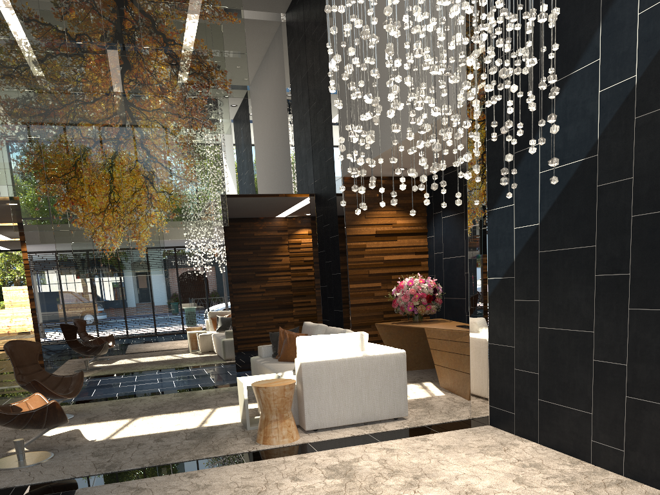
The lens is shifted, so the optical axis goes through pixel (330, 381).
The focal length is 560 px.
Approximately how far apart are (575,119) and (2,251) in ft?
53.6

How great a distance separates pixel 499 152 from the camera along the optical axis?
4.42 meters

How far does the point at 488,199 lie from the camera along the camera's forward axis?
15.2ft

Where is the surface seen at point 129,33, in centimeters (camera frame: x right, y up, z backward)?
(-256, 445, -712)

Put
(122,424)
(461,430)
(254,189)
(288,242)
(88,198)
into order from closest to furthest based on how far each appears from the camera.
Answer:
(461,430) → (122,424) → (88,198) → (254,189) → (288,242)

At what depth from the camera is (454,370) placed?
20.8ft

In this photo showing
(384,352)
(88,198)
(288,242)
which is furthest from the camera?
(288,242)

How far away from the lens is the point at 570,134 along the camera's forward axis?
12.1 feet

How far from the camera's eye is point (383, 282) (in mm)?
8210

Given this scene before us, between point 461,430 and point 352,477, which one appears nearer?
point 352,477

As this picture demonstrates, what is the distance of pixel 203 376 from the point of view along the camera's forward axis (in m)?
8.87

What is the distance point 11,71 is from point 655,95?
714 cm

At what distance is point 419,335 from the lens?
8.09 metres

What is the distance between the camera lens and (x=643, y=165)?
10.5 feet

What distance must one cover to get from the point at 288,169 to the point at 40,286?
4138mm

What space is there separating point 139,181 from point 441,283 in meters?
4.39

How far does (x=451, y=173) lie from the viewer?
7494 mm

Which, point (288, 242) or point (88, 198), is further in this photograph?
point (288, 242)

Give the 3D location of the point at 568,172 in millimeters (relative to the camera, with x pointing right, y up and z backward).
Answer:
(1607, 1408, -3750)

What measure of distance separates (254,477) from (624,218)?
9.60 feet

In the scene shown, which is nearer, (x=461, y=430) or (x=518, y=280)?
(x=518, y=280)

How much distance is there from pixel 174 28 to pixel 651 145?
654 cm

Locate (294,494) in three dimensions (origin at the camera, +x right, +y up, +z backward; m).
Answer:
(-0.23, -0.74, -3.61)
